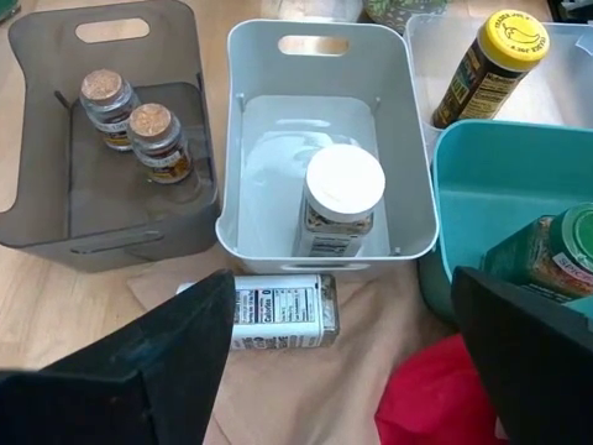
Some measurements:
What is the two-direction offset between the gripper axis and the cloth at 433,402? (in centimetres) 7.4 centimetres right and 14.3 centimetres down.
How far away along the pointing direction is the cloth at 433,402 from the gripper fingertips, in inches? 4.1 inches.
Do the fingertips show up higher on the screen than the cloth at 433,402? Yes.
